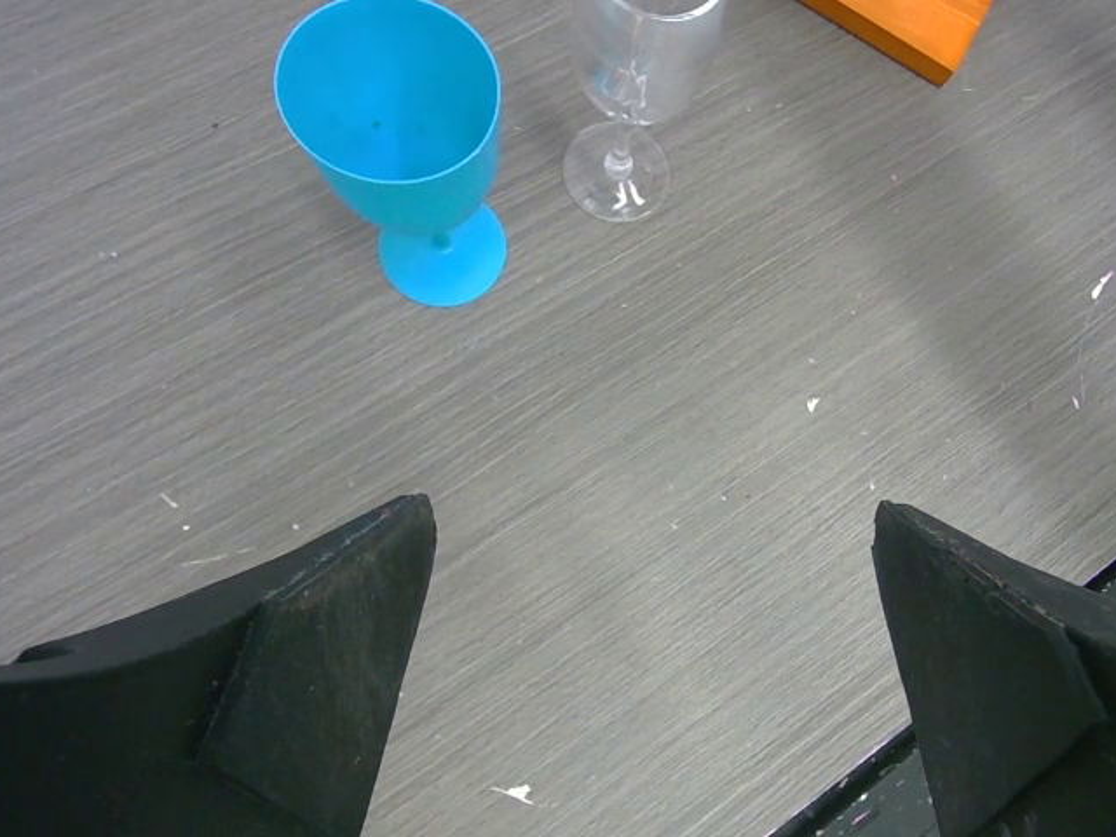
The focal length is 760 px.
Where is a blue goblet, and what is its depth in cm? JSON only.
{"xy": [384, 68], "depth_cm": 33.2}
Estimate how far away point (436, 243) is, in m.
0.444
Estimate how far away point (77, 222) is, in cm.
42.1
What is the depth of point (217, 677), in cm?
7.7
